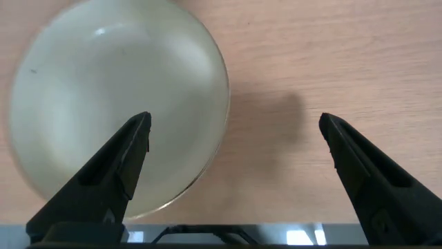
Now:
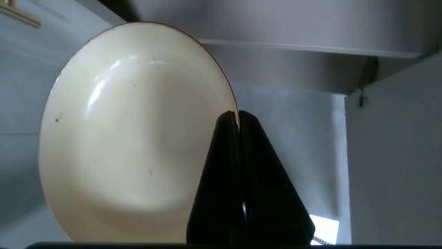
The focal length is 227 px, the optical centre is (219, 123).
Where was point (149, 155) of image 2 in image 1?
out of view
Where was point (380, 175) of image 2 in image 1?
hidden
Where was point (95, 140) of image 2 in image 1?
out of view
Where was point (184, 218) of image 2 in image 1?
out of view
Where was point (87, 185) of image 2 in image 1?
out of view
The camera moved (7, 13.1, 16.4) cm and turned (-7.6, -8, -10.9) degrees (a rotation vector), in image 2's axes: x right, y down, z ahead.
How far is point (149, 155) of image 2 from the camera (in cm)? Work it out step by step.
In image 1: out of view, so can't triangulate
Estimated depth ≈ 17.4 cm
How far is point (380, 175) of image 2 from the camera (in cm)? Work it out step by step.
In image 1: hidden, so can't triangulate
Estimated depth ≈ 39.0 cm
